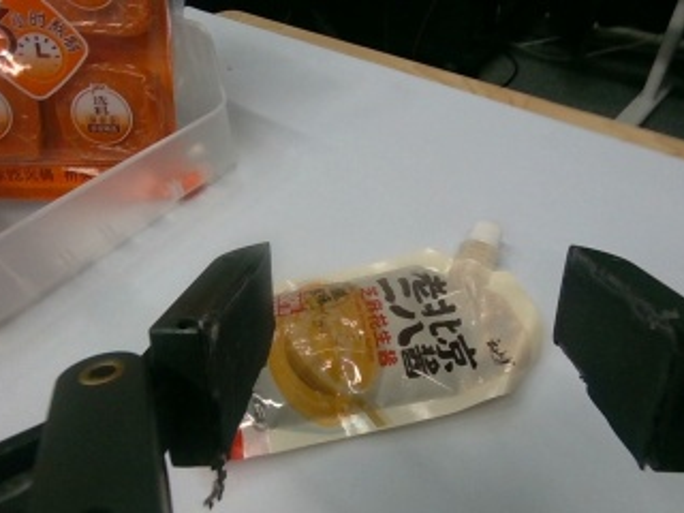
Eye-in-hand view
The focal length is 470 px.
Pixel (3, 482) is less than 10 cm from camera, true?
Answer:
Yes
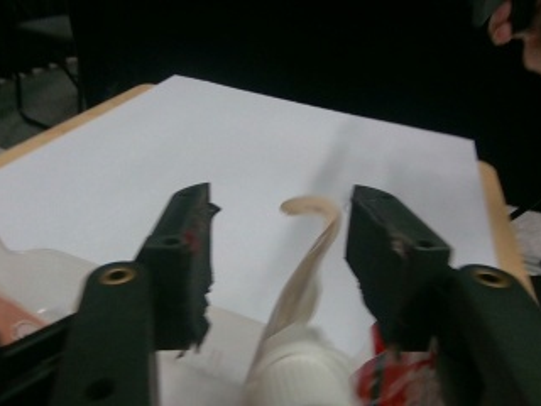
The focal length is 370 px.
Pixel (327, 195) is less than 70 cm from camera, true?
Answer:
Yes
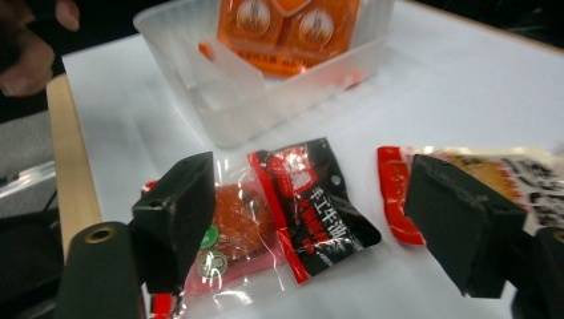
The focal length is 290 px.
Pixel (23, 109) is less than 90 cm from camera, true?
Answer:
No
